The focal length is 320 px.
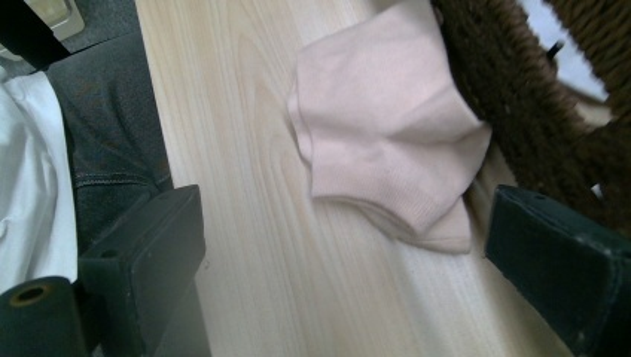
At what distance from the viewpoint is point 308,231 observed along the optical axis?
0.185 m

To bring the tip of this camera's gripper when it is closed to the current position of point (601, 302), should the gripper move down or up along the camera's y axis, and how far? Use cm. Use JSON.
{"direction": "down", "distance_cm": 1.7}

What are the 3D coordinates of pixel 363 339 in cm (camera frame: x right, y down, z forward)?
(2.5, 8.4, 16.7)

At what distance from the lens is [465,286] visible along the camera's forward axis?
0.546 ft

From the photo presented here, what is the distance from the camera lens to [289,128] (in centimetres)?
20.4

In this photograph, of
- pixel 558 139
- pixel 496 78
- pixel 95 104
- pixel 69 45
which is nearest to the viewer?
pixel 558 139

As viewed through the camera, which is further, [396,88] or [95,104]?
[95,104]

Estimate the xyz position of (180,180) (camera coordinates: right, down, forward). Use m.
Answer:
(-0.084, 0.002, 0.203)

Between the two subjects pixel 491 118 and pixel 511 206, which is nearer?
pixel 511 206

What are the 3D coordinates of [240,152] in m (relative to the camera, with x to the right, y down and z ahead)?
(-0.047, -0.016, 0.203)

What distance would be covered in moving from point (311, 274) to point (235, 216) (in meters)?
0.056

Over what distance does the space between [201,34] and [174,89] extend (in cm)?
4.5

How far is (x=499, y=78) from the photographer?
0.157 meters

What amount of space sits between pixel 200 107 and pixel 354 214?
12.4cm

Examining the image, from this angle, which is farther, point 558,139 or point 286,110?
point 286,110

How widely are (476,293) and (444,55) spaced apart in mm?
121

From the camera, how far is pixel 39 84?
0.307 m

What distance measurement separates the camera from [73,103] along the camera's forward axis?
0.305 m

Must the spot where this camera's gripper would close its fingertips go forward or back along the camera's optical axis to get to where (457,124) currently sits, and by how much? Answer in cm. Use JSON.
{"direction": "forward", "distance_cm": 3.3}

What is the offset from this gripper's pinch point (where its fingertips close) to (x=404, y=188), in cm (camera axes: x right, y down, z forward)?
(3.6, -0.1, 5.0)

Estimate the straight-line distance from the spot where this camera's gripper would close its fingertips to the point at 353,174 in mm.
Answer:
60

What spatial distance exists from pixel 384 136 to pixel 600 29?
0.087 meters

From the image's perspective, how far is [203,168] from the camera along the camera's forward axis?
0.203 meters

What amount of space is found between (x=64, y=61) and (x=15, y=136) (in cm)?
12.5

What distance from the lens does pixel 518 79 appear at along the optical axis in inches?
5.53

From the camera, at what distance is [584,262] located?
6.4 centimetres

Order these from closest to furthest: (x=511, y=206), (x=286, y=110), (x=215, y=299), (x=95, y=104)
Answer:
(x=511, y=206), (x=215, y=299), (x=286, y=110), (x=95, y=104)
